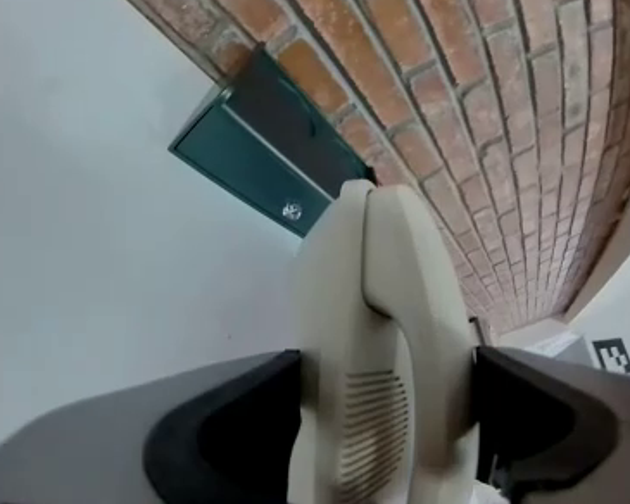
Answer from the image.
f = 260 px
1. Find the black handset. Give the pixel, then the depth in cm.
I can't see the black handset here.
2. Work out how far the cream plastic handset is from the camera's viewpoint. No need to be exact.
Its depth is about 8 centimetres.
